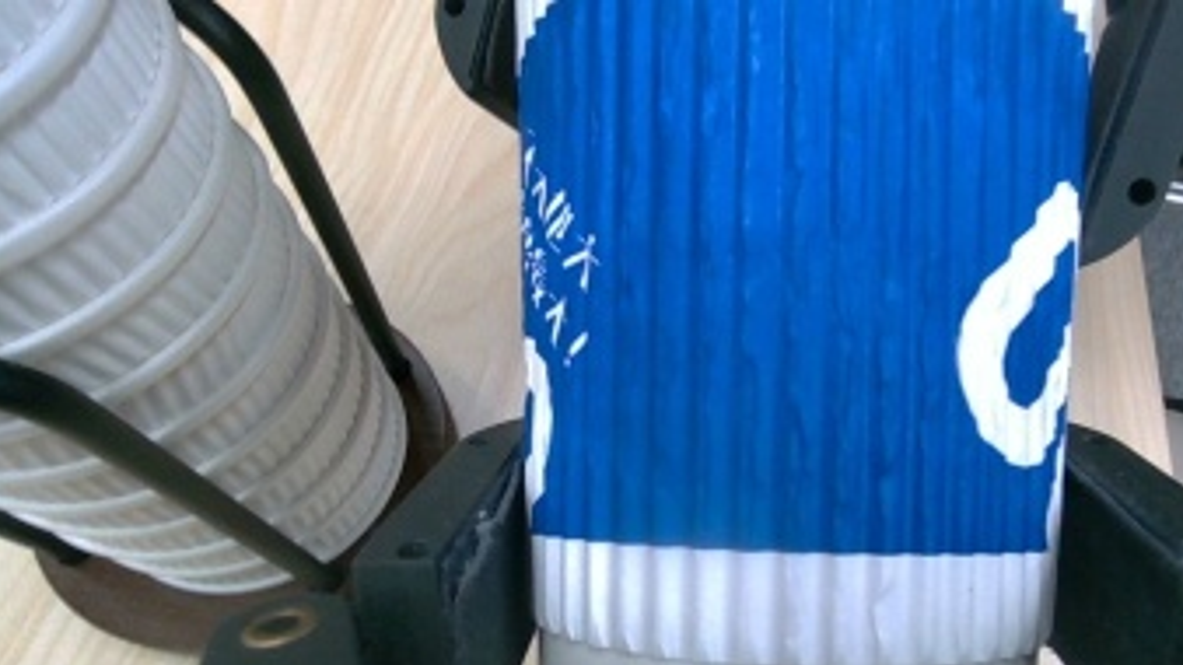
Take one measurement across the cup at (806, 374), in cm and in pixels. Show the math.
True size ~ 5.0 cm
Endpoints: (530, 374), (1065, 374)
Apparent size = 1065 - 530 = 535 px
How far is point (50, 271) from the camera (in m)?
0.10
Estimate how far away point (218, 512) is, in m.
0.14
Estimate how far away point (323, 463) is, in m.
0.17
